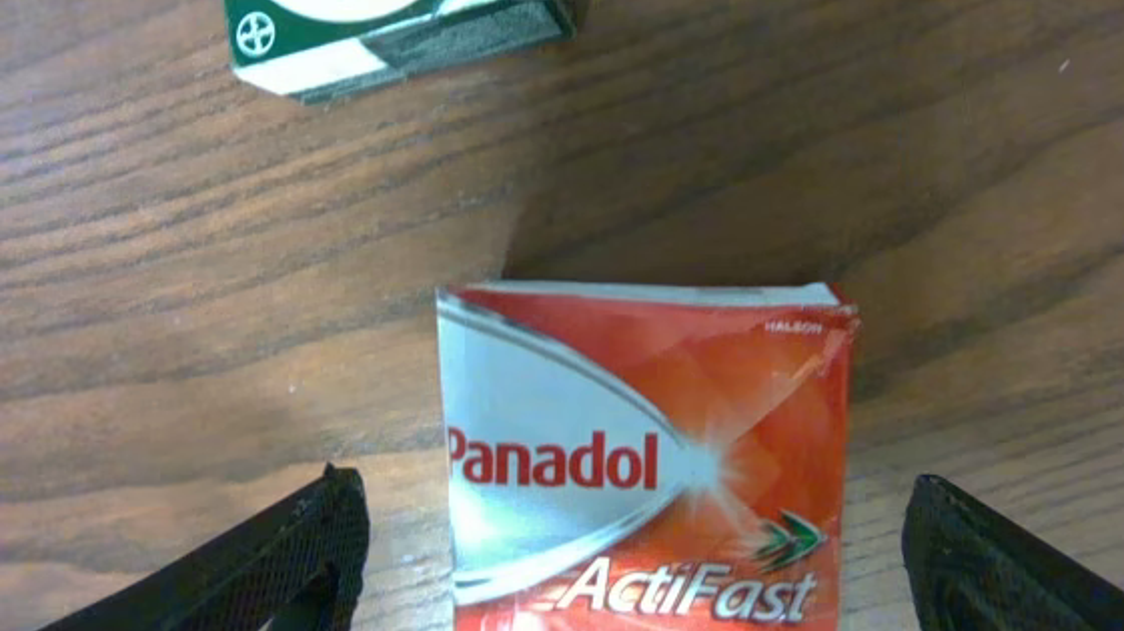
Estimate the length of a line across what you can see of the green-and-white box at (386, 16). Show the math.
Actual span: about 6.4 cm
Opposite edges: (227, 16), (570, 16)
Span in pixels = 570 - 227 = 343 px
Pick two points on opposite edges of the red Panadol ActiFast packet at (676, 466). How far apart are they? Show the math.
Actual span: about 6.3 cm
Opposite edges: (449, 466), (842, 466)
Span in pixels = 842 - 449 = 393 px
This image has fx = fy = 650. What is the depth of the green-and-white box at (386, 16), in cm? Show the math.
Distance from the camera = focal length * actual span / span in pixels = 650 * 6.4 / 343 = 12.1 cm
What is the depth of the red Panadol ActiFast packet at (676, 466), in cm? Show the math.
Distance from the camera = focal length * actual span / span in pixels = 650 * 6.3 / 393 = 10.4 cm
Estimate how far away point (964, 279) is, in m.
0.131
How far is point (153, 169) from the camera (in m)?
0.152
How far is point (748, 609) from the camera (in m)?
0.101
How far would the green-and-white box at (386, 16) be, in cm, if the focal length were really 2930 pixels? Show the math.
Distance from the camera = focal length * actual span / span in pixels = 2930 * 6.4 / 343 = 54.7 cm
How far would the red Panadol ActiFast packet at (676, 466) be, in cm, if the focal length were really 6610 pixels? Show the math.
Distance from the camera = focal length * actual span / span in pixels = 6610 * 6.3 / 393 = 106.0 cm
